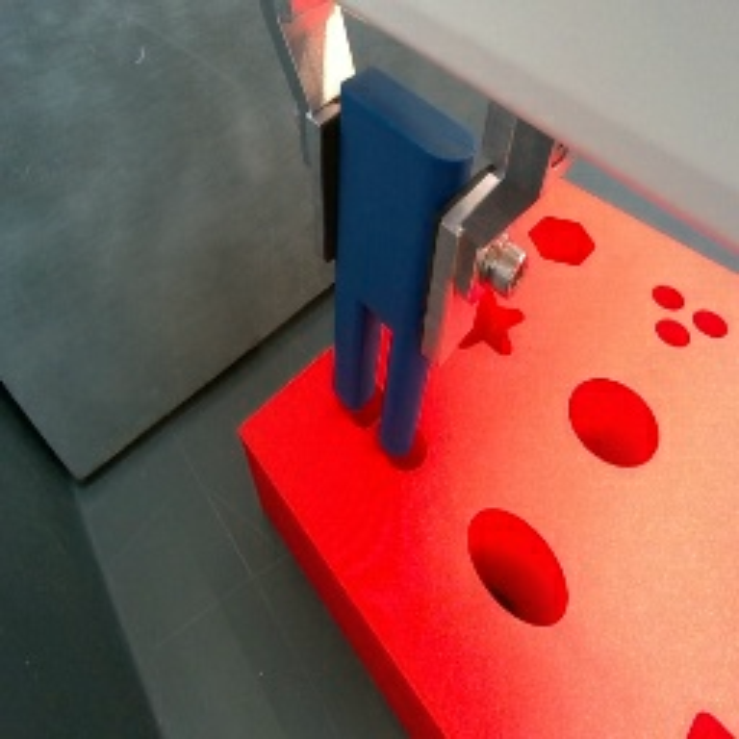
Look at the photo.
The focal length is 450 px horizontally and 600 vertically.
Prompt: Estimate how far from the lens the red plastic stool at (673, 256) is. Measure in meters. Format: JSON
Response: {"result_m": null}

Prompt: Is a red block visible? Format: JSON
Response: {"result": true}

